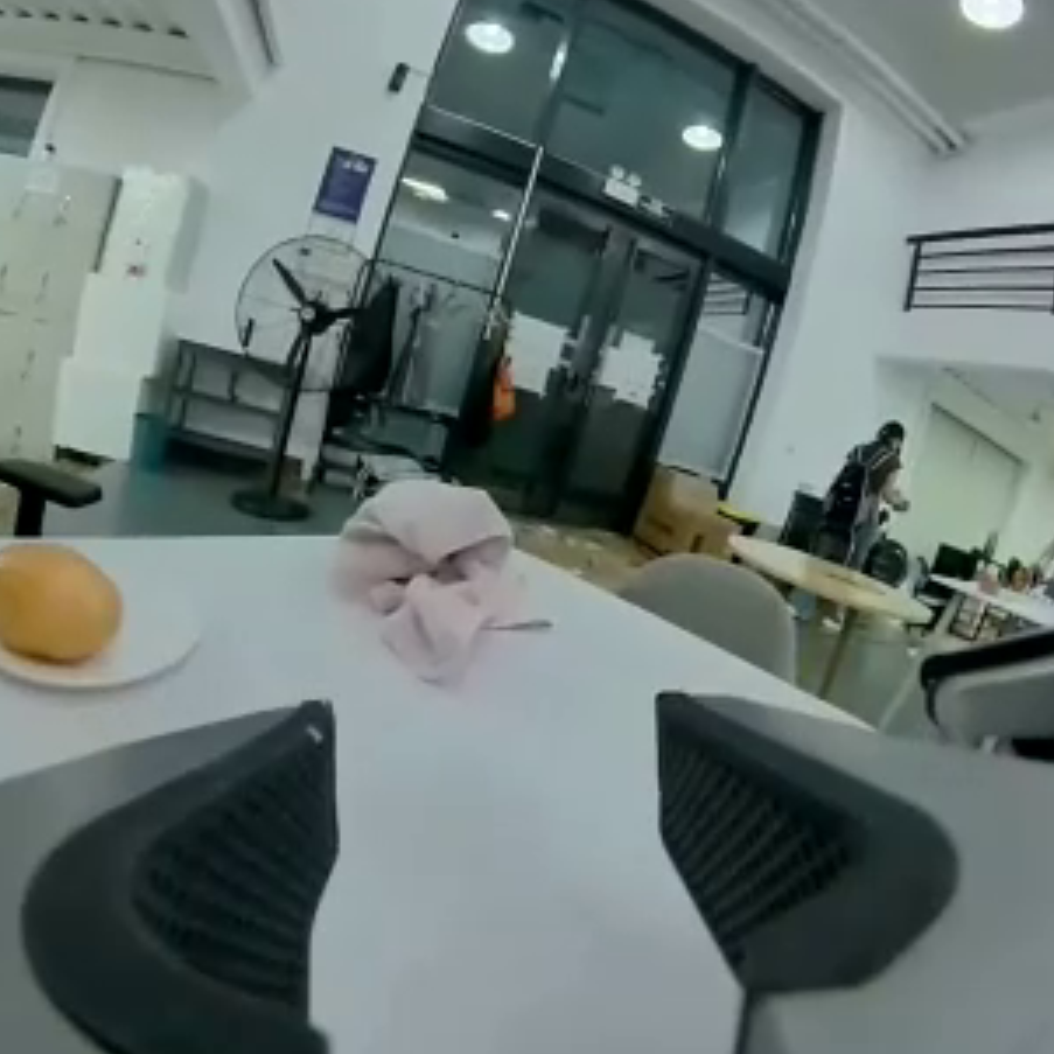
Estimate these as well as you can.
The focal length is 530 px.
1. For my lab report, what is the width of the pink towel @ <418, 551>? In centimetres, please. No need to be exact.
about 14 centimetres
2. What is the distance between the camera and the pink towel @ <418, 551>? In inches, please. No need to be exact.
about 18 inches
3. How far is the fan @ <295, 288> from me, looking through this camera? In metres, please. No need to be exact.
about 2.43 metres
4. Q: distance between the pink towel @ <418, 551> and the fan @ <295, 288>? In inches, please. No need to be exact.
about 93 inches
